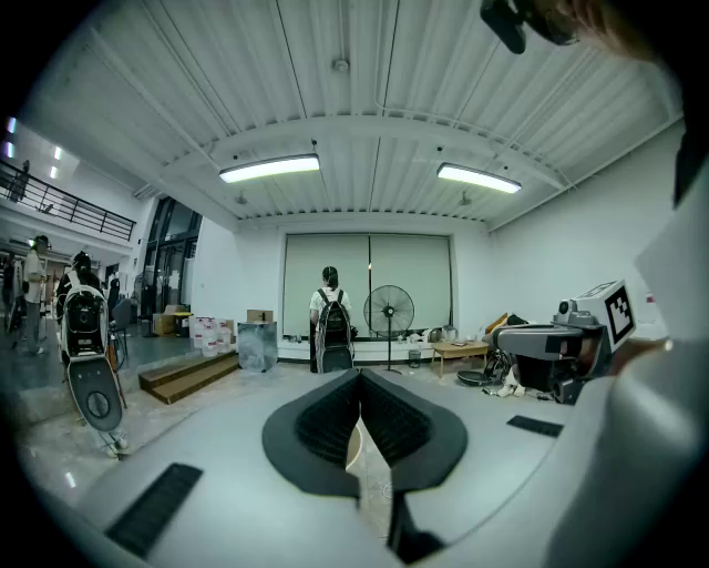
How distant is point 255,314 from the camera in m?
3.014

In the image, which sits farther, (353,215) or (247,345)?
(353,215)

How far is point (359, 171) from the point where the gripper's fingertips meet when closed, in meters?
2.544

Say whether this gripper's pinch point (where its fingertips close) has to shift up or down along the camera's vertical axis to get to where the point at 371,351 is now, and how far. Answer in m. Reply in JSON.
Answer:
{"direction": "down", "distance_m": 1.200}

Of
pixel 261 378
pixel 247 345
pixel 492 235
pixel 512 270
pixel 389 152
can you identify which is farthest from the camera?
pixel 492 235

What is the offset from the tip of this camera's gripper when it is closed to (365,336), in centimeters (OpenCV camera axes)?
(16.1, 98.8, 313.7)

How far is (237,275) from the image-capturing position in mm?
3203

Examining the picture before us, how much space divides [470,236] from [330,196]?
3.060 meters

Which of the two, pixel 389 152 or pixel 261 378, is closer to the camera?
pixel 389 152

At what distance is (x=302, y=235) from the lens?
3472 mm

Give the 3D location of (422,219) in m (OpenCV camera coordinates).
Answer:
(1.380, -1.367, 3.240)

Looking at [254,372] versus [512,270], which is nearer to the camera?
[254,372]

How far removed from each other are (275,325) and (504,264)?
503.2 cm

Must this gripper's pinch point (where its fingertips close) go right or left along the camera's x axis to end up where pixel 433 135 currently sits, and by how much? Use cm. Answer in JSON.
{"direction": "right", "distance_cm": 76.9}

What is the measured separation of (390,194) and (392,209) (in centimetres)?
49.8

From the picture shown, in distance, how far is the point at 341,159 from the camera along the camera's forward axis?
1837mm

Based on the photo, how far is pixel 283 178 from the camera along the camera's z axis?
211.5 centimetres

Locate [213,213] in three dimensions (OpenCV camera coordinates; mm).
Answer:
(-2762, -1370, 2509)

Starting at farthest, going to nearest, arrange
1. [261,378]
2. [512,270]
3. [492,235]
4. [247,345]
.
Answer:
[492,235], [512,270], [247,345], [261,378]

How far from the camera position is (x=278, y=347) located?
9.892 feet

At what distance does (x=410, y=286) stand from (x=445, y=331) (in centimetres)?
114.7

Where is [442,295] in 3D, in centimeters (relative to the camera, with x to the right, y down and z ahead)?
(183.4, 23.9, 334.3)

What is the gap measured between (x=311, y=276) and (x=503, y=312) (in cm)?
428.7

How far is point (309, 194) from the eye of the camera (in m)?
2.592

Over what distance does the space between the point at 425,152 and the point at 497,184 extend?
3.172 ft

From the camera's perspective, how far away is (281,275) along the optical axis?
330.8 centimetres

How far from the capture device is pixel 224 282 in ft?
10.474
